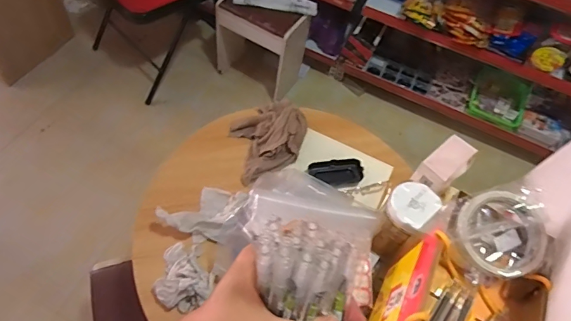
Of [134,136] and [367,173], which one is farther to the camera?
[134,136]

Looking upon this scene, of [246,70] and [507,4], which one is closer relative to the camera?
[507,4]

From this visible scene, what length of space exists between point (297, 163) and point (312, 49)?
1.071 meters

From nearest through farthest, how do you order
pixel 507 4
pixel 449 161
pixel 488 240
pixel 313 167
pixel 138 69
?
pixel 488 240
pixel 449 161
pixel 313 167
pixel 507 4
pixel 138 69

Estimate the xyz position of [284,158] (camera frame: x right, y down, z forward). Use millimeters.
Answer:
(-4, -5, 836)

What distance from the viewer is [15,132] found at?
149.7 centimetres

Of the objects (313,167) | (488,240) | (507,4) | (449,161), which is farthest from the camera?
(507,4)

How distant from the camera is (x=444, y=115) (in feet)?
5.647

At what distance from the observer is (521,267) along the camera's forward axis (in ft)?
1.589

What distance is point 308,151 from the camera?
84.1 centimetres

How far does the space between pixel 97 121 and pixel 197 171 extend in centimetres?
97.9

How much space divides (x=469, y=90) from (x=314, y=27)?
0.692 m

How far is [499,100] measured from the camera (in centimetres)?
168.6

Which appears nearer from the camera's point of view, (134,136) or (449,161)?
(449,161)

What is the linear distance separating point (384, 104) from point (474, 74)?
1.243 ft

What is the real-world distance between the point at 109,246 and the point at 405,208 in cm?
104.3

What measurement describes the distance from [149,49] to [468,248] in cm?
175.9

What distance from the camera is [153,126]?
1.621 meters

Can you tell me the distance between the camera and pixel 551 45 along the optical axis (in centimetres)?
142.4

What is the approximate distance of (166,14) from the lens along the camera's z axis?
1473 millimetres

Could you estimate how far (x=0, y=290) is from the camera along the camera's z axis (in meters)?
1.193

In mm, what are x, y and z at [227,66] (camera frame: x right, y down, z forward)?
(-255, -414, 1791)

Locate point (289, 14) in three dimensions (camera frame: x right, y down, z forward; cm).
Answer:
(1.5, -55.0, 152.7)
